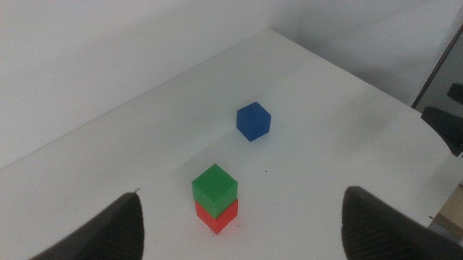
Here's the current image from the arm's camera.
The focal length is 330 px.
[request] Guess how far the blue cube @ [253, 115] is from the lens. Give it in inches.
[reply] Approximately 26.0 inches.
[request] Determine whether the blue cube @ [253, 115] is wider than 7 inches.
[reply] No
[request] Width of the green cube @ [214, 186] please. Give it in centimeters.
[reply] About 6.5 centimeters.
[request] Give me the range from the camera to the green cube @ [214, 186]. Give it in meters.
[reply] Looks like 0.477 meters.
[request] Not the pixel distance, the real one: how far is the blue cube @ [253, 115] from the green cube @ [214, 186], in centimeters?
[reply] 22.6 centimeters
